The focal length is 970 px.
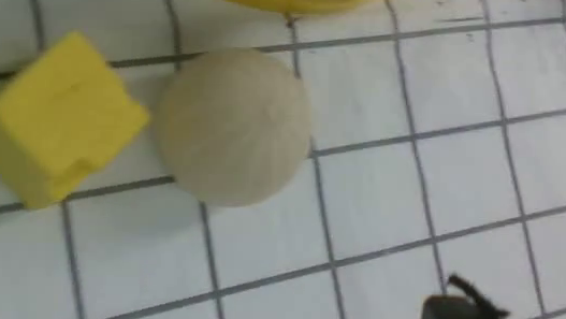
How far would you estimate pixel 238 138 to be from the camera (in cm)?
29.7

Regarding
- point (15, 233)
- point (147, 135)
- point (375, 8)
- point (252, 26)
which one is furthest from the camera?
point (375, 8)

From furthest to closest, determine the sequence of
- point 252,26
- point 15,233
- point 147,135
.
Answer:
point 252,26 > point 147,135 > point 15,233

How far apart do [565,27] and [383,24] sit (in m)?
0.101

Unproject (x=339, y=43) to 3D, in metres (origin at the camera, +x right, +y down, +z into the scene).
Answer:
(0.021, -0.043, 0.363)

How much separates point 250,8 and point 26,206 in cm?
11.1

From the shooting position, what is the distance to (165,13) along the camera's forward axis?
32.4 centimetres

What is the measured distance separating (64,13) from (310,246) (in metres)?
0.117

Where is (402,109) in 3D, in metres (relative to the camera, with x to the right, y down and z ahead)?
(0.045, -0.019, 0.376)

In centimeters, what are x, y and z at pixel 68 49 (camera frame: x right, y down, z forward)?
(-6.0, -3.1, 26.7)

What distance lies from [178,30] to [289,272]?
91 mm

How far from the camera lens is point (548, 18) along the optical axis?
0.428 meters

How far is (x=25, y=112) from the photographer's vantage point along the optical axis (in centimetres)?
25.7

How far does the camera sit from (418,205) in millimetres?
373

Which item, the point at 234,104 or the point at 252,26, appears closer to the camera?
the point at 234,104

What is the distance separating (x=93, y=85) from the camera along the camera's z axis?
0.269 metres

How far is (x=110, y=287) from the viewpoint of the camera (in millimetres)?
299

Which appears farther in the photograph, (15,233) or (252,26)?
(252,26)

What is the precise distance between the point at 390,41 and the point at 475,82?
0.044 m

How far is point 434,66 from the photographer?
1.274 ft

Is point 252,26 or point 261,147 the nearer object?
point 261,147

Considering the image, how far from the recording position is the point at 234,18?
0.340 meters

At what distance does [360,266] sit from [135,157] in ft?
0.312
